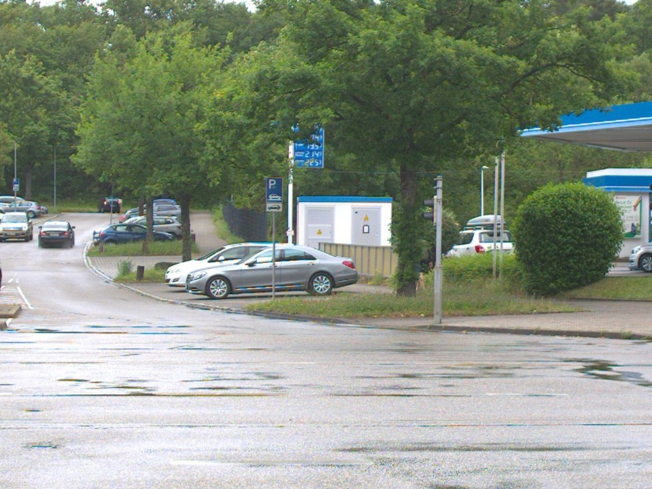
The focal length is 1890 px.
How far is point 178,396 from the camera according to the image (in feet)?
65.7

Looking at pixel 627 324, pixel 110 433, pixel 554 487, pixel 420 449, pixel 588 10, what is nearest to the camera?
pixel 554 487

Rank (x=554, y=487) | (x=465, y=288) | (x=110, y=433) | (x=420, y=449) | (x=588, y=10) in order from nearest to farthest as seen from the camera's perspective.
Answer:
(x=554, y=487) → (x=420, y=449) → (x=110, y=433) → (x=588, y=10) → (x=465, y=288)

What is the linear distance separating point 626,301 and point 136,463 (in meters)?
33.6

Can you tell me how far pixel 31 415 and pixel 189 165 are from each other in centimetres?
5042

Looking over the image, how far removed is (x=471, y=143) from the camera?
46013 millimetres

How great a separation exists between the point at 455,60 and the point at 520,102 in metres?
5.00

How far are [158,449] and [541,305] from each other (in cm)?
2976

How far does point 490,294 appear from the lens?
147 ft

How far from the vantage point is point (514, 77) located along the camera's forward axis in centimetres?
4474

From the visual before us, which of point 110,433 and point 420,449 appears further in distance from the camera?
point 110,433

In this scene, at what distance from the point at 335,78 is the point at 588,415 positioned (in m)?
24.8

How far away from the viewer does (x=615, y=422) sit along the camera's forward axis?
17479 mm

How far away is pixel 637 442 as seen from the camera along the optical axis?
52.4 ft

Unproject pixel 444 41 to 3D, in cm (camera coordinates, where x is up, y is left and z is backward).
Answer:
(437, -257, -4124)

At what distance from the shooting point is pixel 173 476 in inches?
512

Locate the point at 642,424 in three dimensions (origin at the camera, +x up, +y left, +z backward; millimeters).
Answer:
(-1640, -2912, -17502)

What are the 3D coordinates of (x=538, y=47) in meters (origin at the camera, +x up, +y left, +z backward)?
(4.48, -4.87, -43.65)

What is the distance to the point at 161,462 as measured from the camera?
13766 millimetres

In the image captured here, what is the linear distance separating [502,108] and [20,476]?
3144 cm

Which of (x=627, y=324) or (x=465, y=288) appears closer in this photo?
(x=627, y=324)

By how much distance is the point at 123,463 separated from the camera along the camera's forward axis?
1362cm

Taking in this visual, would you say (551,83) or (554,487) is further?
(551,83)
